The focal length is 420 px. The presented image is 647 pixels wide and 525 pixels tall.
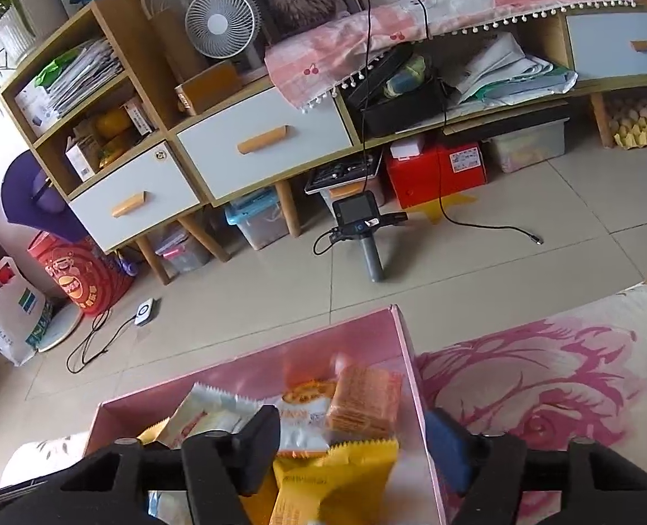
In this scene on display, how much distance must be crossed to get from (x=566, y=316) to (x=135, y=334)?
1.100 m

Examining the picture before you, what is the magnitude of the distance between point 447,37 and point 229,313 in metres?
0.817

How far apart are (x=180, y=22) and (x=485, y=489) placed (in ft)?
3.543

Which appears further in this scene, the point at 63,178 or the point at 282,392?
the point at 63,178

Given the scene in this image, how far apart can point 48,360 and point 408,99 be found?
141.9 cm

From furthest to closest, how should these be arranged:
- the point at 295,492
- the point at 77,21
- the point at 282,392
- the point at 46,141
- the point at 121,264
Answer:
the point at 121,264, the point at 46,141, the point at 77,21, the point at 282,392, the point at 295,492

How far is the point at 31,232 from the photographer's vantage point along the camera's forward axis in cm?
132.8

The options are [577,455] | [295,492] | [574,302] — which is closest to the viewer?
[577,455]

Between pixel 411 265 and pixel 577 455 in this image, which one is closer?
pixel 577 455

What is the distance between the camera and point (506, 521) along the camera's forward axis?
0.174ft

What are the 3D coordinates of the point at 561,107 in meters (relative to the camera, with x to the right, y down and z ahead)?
(0.544, -0.385, 0.809)

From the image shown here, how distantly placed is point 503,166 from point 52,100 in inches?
44.62

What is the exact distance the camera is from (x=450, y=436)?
0.305 feet

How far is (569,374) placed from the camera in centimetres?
19.9

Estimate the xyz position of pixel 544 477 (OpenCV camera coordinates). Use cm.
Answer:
(4.9, 4.7, 7.3)

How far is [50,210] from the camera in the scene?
103.8 centimetres

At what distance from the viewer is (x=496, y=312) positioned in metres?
0.659

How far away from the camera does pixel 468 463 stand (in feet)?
0.262

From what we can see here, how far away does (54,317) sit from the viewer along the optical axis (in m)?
1.448

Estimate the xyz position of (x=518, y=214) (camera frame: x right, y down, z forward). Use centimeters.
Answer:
(41.4, -11.2, 81.6)

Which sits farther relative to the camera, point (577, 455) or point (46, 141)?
point (46, 141)

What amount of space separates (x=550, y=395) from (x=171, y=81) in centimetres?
103.5

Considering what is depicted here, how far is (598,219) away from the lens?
2.342 ft
